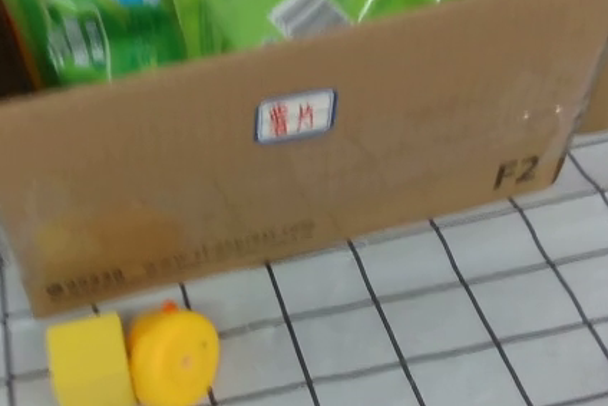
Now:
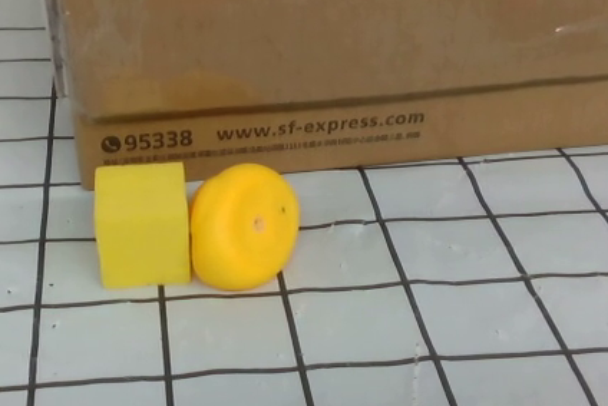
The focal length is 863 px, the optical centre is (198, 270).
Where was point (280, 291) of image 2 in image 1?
[210, 404]
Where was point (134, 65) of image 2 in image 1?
[64, 237]
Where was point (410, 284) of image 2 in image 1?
[313, 382]
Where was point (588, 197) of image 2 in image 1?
[454, 269]
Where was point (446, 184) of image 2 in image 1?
[339, 272]
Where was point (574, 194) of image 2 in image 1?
[442, 268]
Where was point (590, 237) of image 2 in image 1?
[454, 312]
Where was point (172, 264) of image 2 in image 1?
[120, 398]
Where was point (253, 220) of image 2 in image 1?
[180, 360]
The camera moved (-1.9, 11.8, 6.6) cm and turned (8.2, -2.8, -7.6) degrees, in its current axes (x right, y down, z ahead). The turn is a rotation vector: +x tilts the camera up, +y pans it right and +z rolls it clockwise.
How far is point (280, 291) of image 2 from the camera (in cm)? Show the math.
Match in image 1: (210, 404)
Lens distortion: small
Without the rotation = (210, 404) rotated by (-8.2, 2.8, 7.6) degrees = (226, 537)
Parallax in y = 537 - 291 = 246 px
Pixels from centre = 537 - 270 = 267 px
Depth = (focal length * move down - pixels from centre * move ahead) / parallax = (863 * 11.8 - 267 * 6.6) / 246 = (10183.4 - 1762.2) / 246 = 8421.2 / 246 = 34.2 cm
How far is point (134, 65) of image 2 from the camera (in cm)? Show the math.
Match in image 1: (64, 237)
Lens distortion: small
Without the rotation = (64, 237) rotated by (-8.2, 2.8, 7.6) degrees = (104, 346)
Parallax in y = 346 - 65 = 281 px
Pixels from centre = 346 - 270 = 76 px
Depth = (focal length * move down - pixels from centre * move ahead) / parallax = (863 * 11.8 - 76 * 6.6) / 281 = (10183.4 - 501.6) / 281 = 9681.8 / 281 = 34.5 cm
